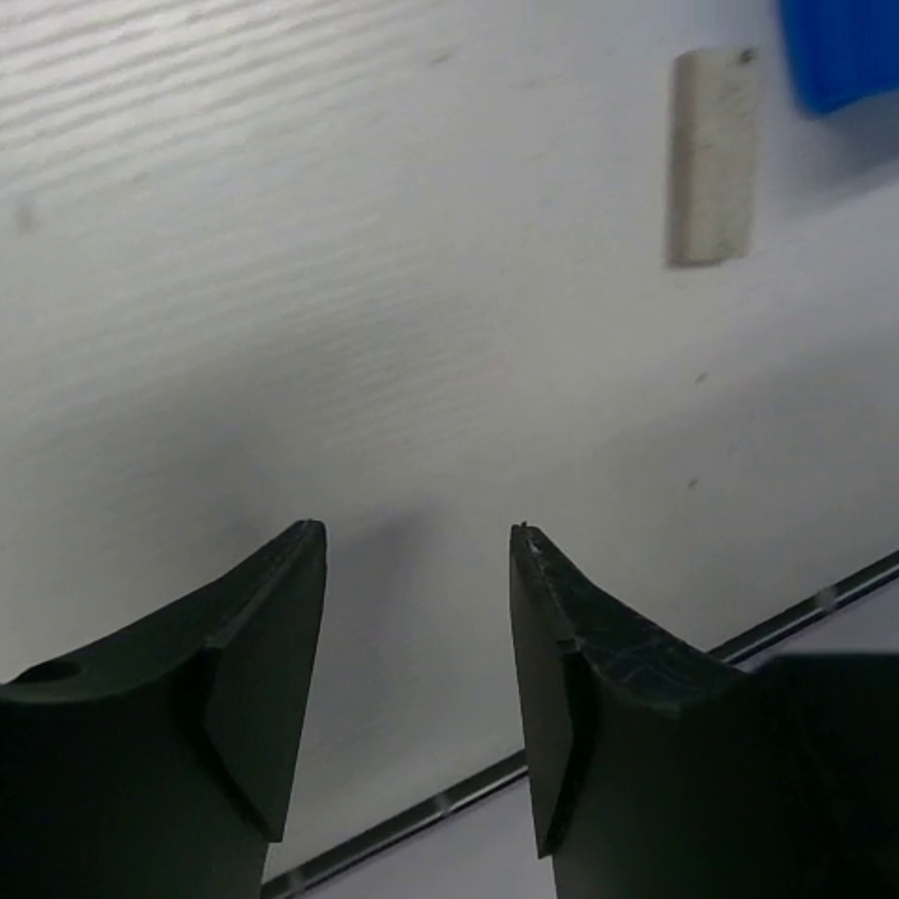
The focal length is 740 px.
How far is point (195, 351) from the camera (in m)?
0.18
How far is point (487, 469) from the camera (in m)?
0.21
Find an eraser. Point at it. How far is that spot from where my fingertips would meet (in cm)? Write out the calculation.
Where the fingertips would meet: at (414, 539), depth ≈ 14.9 cm
Eraser: at (716, 130), depth ≈ 19.4 cm
Ahead = object depth - fingertip depth = 19.4 - 14.9 = 4.5 cm
Right of the fingertips ≈ 7.9 cm
Down from the fingertips ≈ -10.4 cm
Total distance = sqrt(ahead^2 + right^2 + down^2) = sqrt(4.5^2 + 7.9^2 + (-10.4)^2) = 13.8 cm
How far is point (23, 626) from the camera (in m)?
0.19
